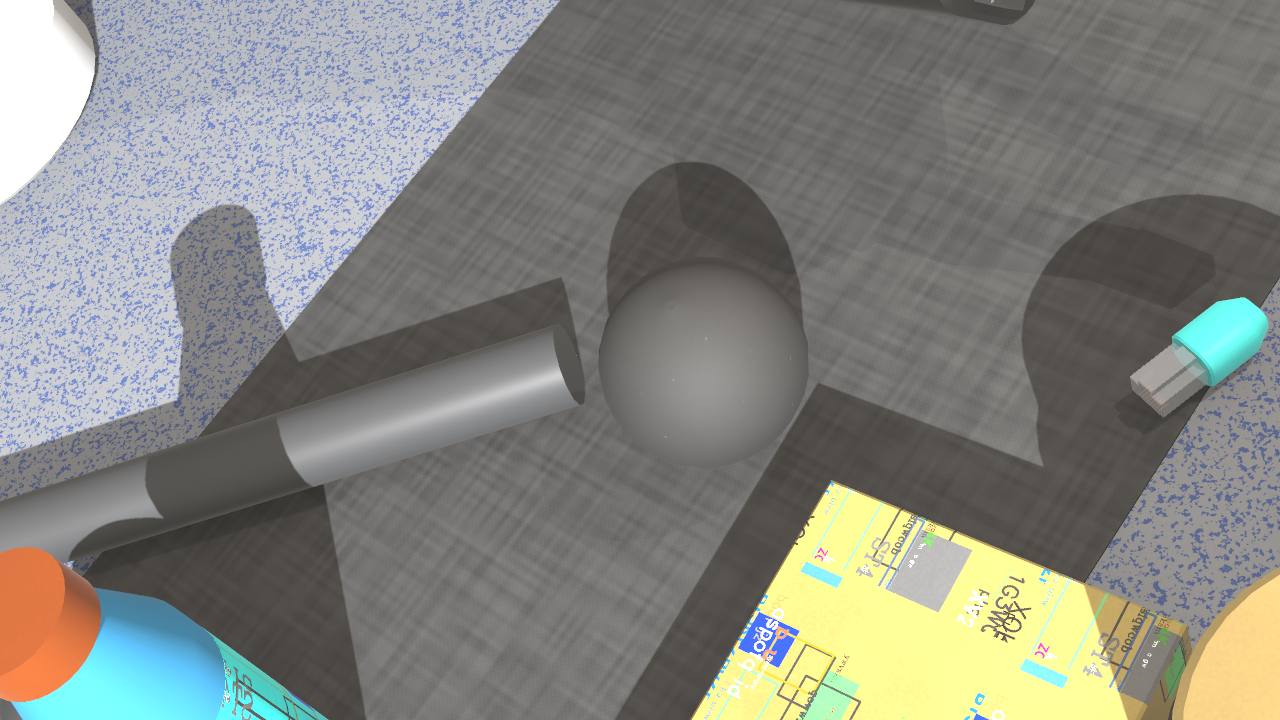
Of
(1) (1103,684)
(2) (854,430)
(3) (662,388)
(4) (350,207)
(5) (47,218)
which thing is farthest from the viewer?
(5) (47,218)

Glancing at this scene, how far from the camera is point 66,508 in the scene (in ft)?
1.685

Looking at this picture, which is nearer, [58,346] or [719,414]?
[719,414]

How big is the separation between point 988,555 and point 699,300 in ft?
0.323

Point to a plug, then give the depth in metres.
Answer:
(1201, 354), 0.428 metres

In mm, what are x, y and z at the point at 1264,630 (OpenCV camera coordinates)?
(107, 46, 290)

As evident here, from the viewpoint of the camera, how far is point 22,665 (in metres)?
0.348

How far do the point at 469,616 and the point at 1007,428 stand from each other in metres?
0.157

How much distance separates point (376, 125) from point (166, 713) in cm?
27.2

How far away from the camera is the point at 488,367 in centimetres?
48.7

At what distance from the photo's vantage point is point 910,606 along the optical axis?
1.291 ft

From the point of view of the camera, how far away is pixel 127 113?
64.5 cm

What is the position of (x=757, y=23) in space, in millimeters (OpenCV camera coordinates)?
(39, -111, 558)

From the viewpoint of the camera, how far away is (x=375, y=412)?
49.3 cm

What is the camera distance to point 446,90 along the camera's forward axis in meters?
0.593

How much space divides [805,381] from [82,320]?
10.95 inches

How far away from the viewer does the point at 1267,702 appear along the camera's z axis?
28.3cm

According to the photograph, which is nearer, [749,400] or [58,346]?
[749,400]
